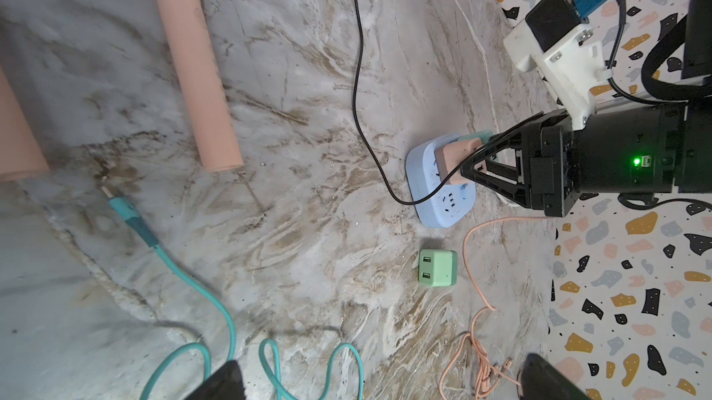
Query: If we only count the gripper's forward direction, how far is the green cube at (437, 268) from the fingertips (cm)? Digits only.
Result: 19.9
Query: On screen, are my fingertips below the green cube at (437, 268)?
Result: yes
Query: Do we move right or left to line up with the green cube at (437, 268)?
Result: right
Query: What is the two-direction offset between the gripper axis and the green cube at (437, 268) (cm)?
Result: right by 6.9 / down by 10.9
